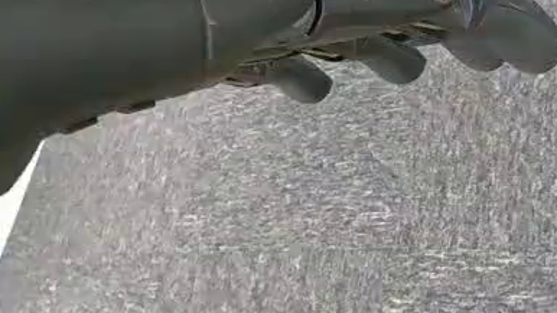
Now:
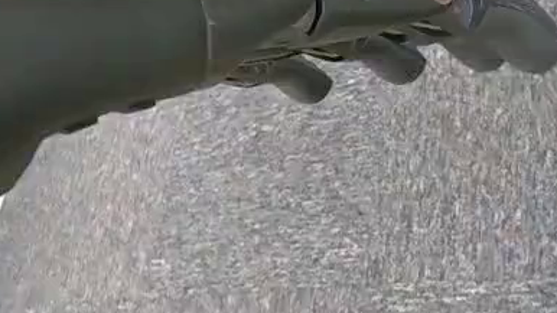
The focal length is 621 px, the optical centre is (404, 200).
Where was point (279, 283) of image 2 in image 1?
[310, 244]
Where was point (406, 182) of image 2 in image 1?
[441, 146]
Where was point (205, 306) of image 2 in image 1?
[236, 264]
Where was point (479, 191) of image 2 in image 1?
[517, 158]
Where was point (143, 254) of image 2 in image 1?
[176, 209]
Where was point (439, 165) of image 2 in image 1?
[476, 130]
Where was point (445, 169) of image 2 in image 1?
[482, 135]
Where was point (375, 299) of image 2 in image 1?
[407, 264]
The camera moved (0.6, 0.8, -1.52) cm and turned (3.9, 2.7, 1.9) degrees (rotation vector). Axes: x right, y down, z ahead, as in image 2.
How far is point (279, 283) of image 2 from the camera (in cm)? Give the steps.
Same point in image 1: (310, 244)
Lens distortion: small
With the camera's turn undone = (310, 244) rotated by (-3.9, -2.7, -1.9) degrees = (281, 291)
Shift in y = 291 − 283 = 8 px, too small to triangulate
Depth ≈ 87.6 cm
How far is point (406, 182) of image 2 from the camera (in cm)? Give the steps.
Same point in image 1: (441, 146)
Lens distortion: small
With the camera's turn undone = (441, 146) rotated by (-3.9, -2.7, -1.9) degrees = (411, 188)
Shift in y = 188 − 182 = 6 px, too small to triangulate
Depth ≈ 82.9 cm
